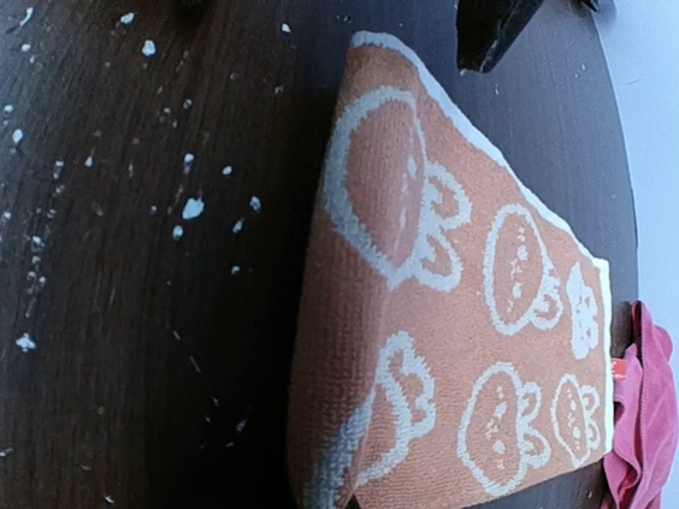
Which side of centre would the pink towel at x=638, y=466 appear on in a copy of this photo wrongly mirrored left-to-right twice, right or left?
right
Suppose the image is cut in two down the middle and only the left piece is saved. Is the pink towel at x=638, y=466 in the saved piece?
no
